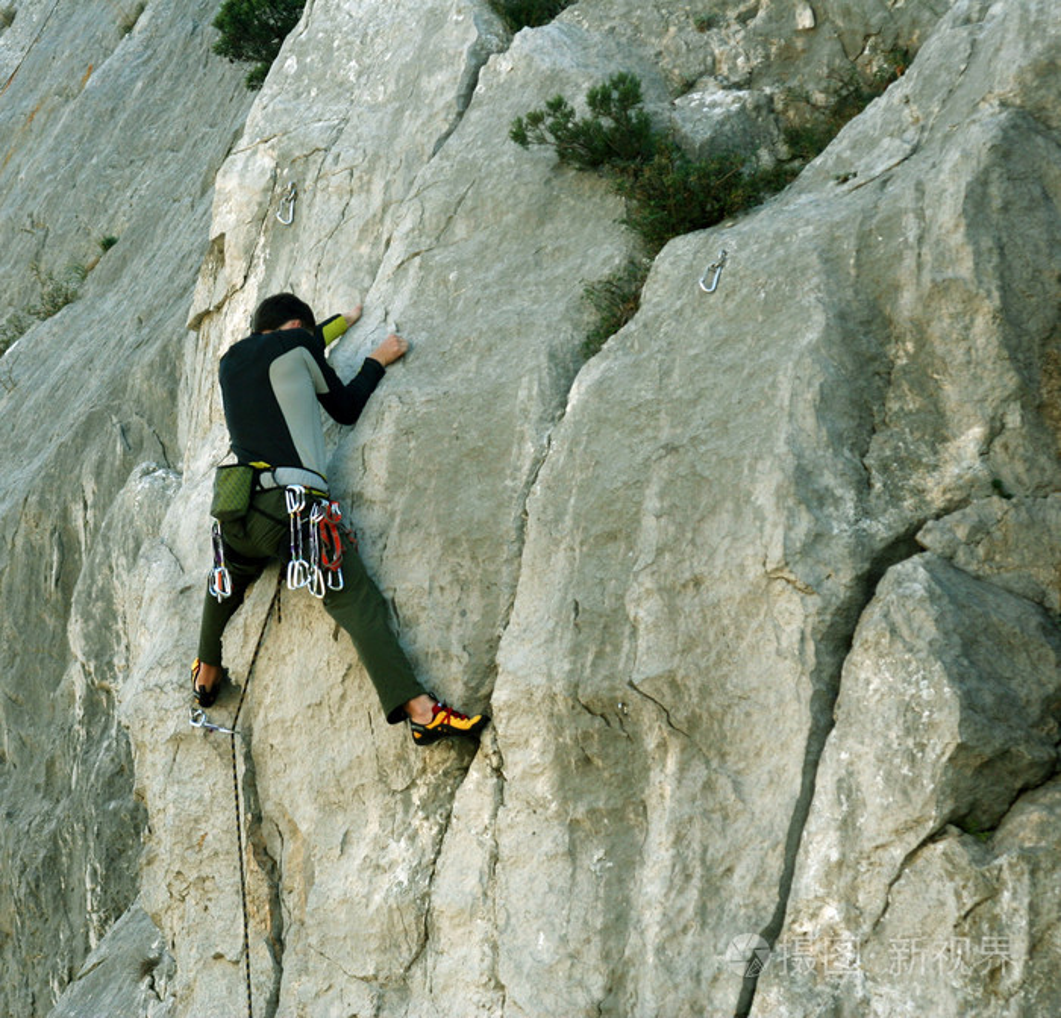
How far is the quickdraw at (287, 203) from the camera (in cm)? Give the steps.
Opposite edges: (291, 181), (285, 226)
True size ≈ 33.4 cm
Size in pixels = √((291 - 285)² + (226 - 181)²) = 45 px
Focal length ≈ 1440 px
Depth = focal length × true size / size in pixels = 1440 × 33.4 / 45 = 1068.8 cm
